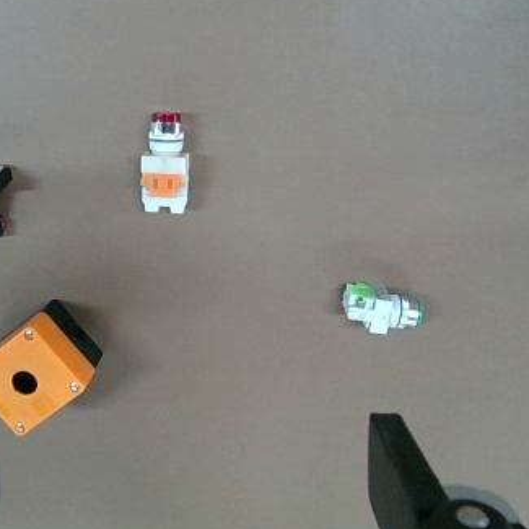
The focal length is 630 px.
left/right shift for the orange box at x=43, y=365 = left 5.5 in
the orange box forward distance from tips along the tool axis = 13.5 in
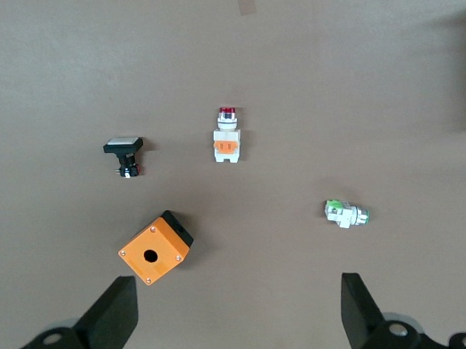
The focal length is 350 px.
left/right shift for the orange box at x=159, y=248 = left 5.7 in
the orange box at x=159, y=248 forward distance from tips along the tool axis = 13.6 in
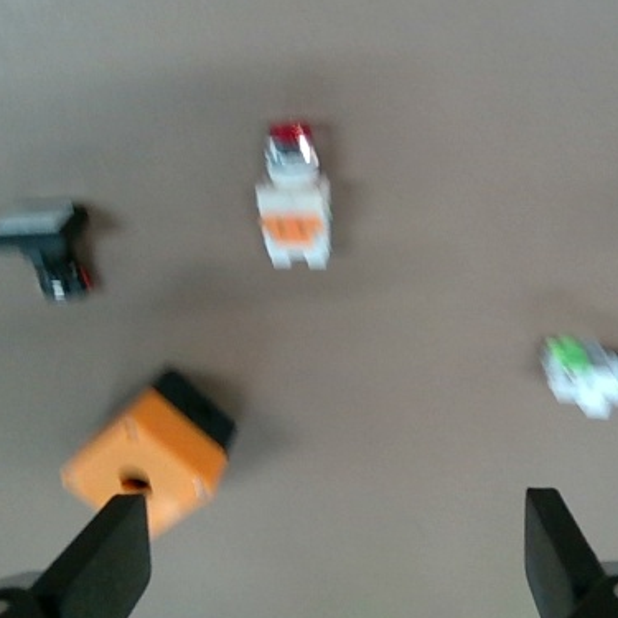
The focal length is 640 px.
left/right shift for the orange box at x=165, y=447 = left 4.9 in
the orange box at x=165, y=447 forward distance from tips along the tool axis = 9.0 in
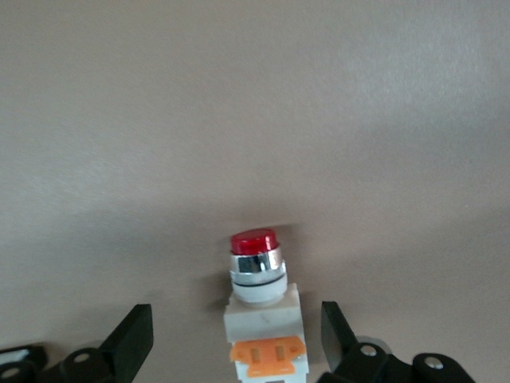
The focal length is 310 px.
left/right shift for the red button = right 0.3 in
